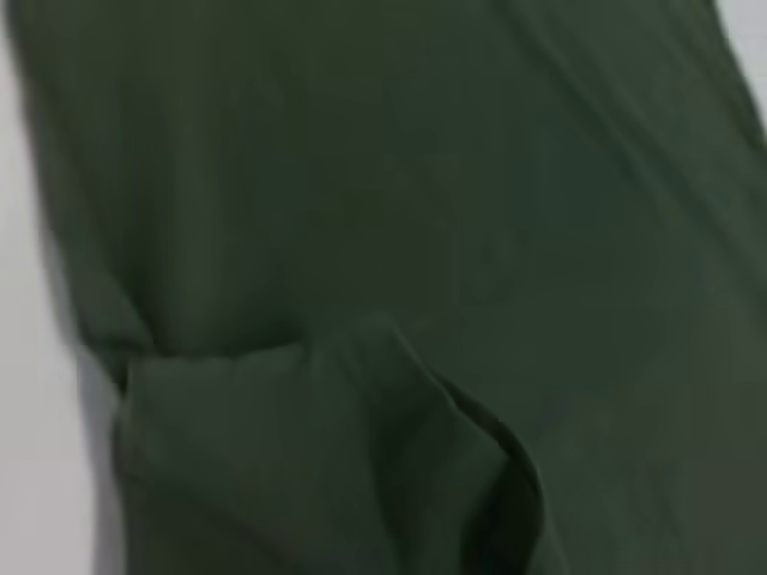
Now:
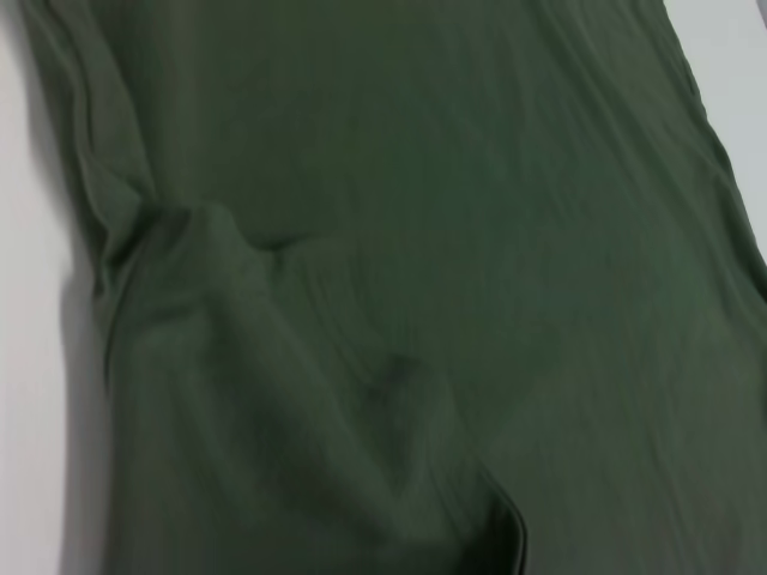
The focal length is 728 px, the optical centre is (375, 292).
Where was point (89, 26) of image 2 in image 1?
[116, 207]
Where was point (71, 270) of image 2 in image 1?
[103, 404]
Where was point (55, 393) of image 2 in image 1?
[92, 502]
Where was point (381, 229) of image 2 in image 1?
[374, 325]
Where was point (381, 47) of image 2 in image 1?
[381, 156]
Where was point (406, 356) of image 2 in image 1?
[394, 437]
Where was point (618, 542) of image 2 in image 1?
out of view
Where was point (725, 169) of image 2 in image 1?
out of view
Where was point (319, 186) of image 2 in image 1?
[315, 296]
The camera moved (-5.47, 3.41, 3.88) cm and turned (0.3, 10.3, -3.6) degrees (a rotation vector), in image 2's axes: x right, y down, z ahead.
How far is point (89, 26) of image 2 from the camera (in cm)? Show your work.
Same point in image 1: (116, 207)
Lens distortion: small
With the camera's turn undone = (116, 207) rotated by (-0.3, -10.3, 3.6) degrees = (-36, 182)
Shift in y = 182 - 26 = 156 px
Pixels from centre = 182 - 292 = -110 px
Depth = (focal length * move down - pixels from centre * move ahead) / shift = (728 * 3.41 - (-110) * 3.88) / 156 = (2482.48 - (-426.8)) / 156 = 2909.28 / 156 = 18.6 cm
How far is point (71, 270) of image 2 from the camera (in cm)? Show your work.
Same point in image 1: (103, 404)
Lens distortion: small
With the camera's turn undone = (103, 404) rotated by (-0.3, -10.3, 3.6) degrees = (-67, 395)
Shift in x = -67 - 71 = -138 px
Pixels from centre = -67 - 375 = -442 px
Depth = (focal length * move right - pixels from centre * move ahead) / shift = (728 * (-5.47) - (-442) * 3.88) / (-138) = (-3982.16 - (-1714.96)) / (-138) = -2267.2 / (-138) = 16.4 cm
